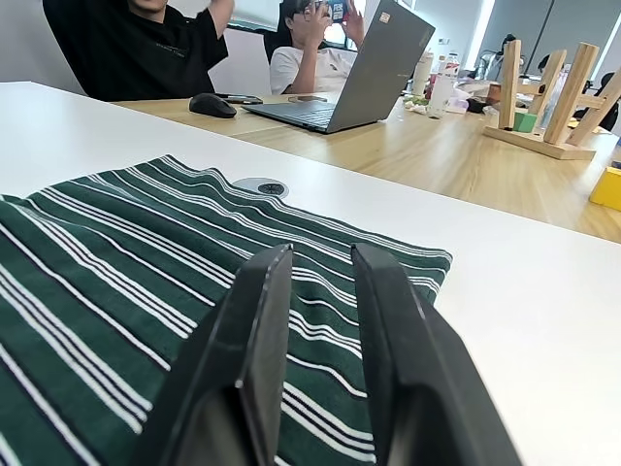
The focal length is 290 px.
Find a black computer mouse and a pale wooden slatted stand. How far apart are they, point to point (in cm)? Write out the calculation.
Black computer mouse: at (212, 106), depth ≈ 59.2 cm
Pale wooden slatted stand: at (568, 97), depth ≈ 55.3 cm
Offset across the image ≈ 68.7 cm
Depth offset = 59.2 - 55.3 = 3.9 cm
Distance = √(offset across the image² + depth offset²) = √(68.7² + 3.9²) = 68.8 cm
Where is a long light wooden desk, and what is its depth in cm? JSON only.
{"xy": [466, 165], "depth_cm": 50.5}
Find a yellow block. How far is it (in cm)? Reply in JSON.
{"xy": [606, 187], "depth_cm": 39.1}
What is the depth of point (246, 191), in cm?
28.1
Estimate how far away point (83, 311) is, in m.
0.142
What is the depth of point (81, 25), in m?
0.788
